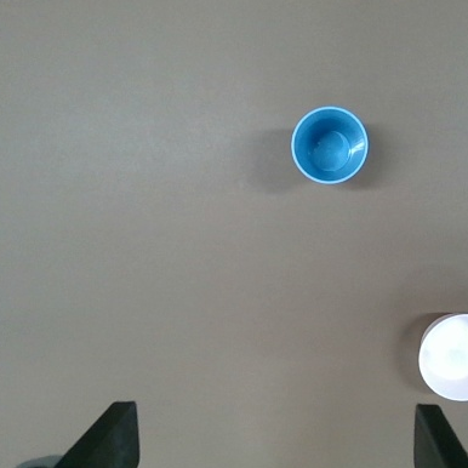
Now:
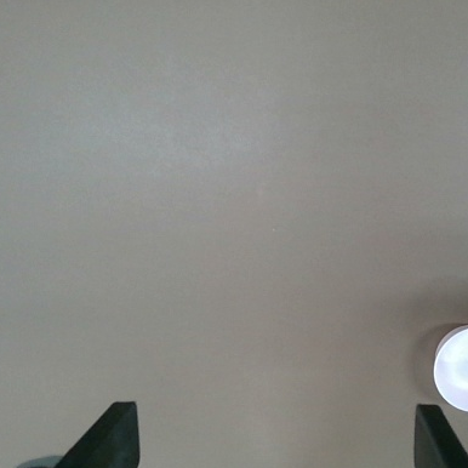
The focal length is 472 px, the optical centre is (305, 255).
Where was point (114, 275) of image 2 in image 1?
[95, 272]
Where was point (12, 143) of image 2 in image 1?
out of view
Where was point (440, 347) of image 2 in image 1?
[425, 336]
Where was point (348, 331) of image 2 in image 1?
[333, 323]
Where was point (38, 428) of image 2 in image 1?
[20, 429]
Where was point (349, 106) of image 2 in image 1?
[329, 96]
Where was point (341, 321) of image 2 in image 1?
[325, 313]
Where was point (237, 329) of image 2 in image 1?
[221, 323]
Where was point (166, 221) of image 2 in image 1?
[147, 215]
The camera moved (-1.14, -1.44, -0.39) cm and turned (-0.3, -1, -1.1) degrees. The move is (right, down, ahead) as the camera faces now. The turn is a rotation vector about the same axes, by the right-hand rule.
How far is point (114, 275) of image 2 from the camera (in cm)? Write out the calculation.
In image 1: (95, 272)
Lens distortion: small
Without the rotation = (95, 272) rotated by (0.3, 1, 1.1) degrees = (105, 265)
Disparity in y = 265 − 275 = -10 px
Pixels from centre = 265 − 255 = 10 px
Depth = (focal length × move down − pixels from centre × move ahead) ÷ disparity = (472 × (-1.44) − 10 × (-0.39)) ÷ (-10) = (-679.68 − (-3.9)) ÷ (-10) = -675.78 ÷ (-10) = 67.6 cm
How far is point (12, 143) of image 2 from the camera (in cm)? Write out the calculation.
In image 1: out of view, so can't triangulate
Depth by eye ≈ 64.1 cm
